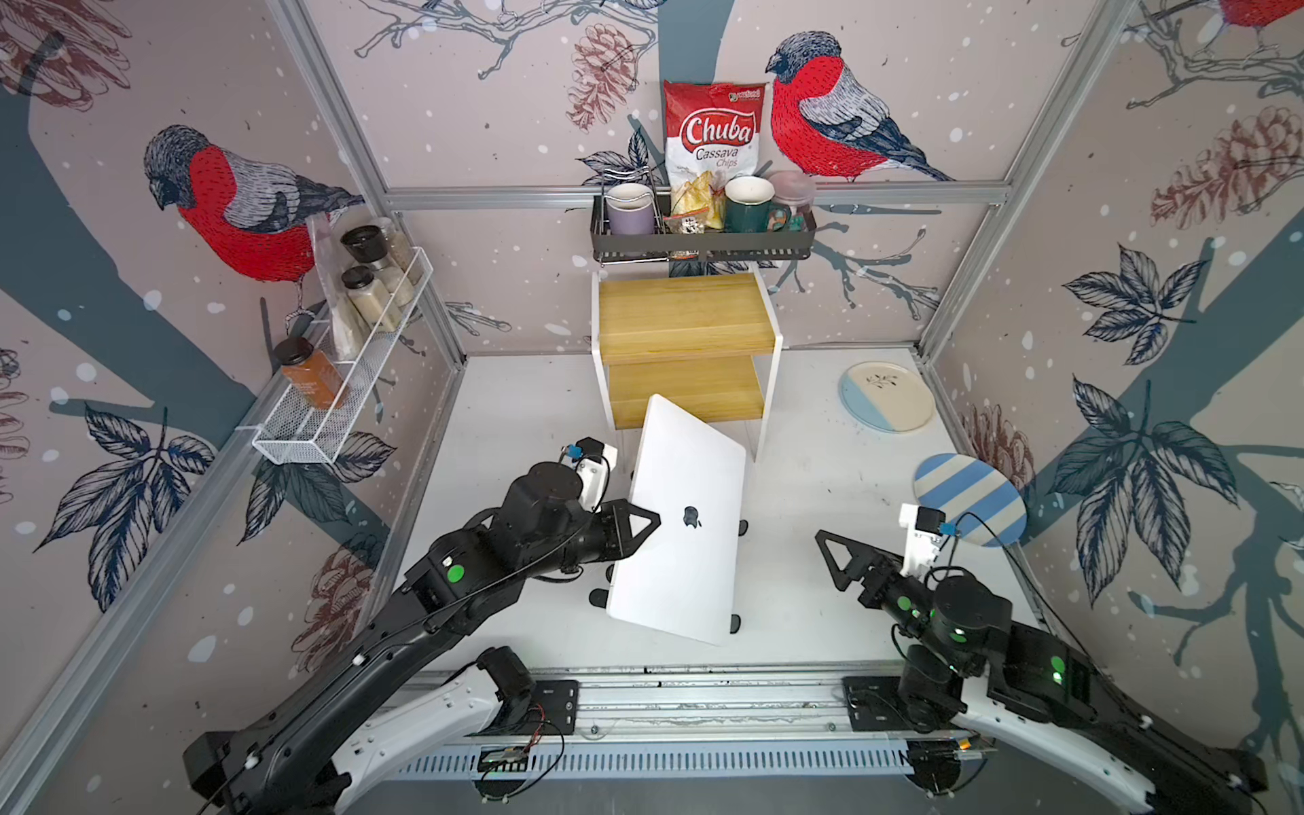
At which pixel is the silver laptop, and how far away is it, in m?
(684, 577), 0.682 m
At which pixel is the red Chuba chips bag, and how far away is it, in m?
(714, 134), 0.800 m
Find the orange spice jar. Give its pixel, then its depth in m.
(310, 372), 0.668 m
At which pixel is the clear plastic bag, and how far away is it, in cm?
(326, 230), 74.4 cm
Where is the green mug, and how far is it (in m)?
(749, 206), 0.822 m
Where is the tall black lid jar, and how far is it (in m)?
(367, 245), 0.789 m
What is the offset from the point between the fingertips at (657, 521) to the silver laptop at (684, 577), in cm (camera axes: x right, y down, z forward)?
3.7, 8.5, 2.8
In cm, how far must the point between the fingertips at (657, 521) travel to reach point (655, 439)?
11.0
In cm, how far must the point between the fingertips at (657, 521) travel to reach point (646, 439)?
11.0
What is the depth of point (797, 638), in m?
0.82
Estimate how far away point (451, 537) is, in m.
0.47
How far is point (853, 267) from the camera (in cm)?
114.3
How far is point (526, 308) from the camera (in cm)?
117.2
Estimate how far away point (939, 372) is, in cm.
124.9
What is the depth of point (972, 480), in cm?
100.0
